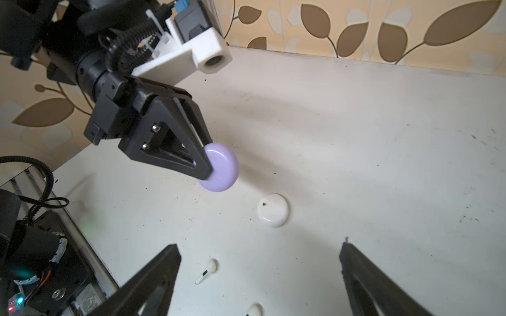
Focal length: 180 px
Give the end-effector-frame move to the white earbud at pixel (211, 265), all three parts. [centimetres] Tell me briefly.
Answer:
Approximately 6.7 centimeters left, 16.0 centimeters down and 10.0 centimeters forward.
